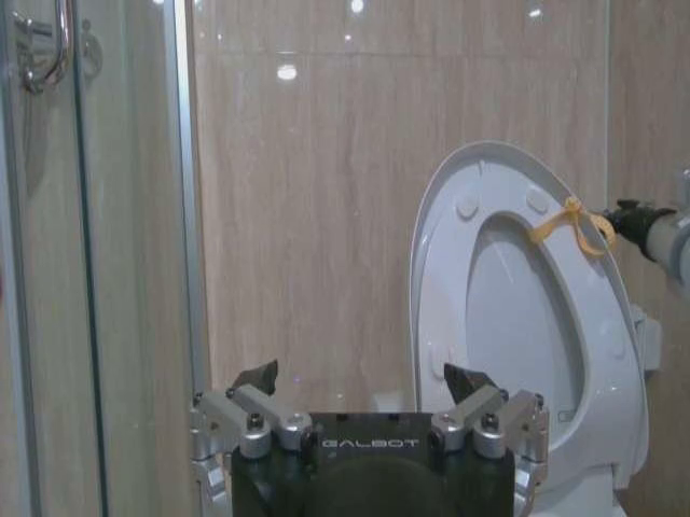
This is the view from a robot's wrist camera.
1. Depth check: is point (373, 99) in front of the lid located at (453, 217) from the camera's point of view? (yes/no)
no
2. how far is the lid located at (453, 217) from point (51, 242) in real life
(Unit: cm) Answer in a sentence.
The vector from point (51, 242) to the lid located at (453, 217) has a length of 53.4 centimeters.
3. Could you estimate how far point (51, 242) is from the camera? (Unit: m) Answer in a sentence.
In this image, the depth of point (51, 242) is roughly 0.373 meters.
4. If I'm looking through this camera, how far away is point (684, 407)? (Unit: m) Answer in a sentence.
From the lens, point (684, 407) is about 0.740 meters away.
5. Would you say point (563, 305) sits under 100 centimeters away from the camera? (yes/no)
yes
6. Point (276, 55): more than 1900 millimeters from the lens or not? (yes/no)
no
